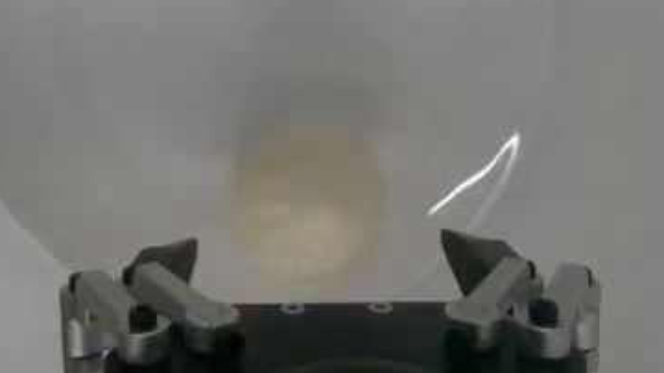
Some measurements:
Q: Can you estimate how wide the pale baozi at pixel (303, 196) actually is? Use a full sentence.
A: The physical width of the pale baozi at pixel (303, 196) comes out to 0.085 m.
Q: I'd like the distance from the camera to the pale baozi at pixel (303, 196). Use a full sentence.
A: The pale baozi at pixel (303, 196) lies at roughly 0.329 m from the camera.
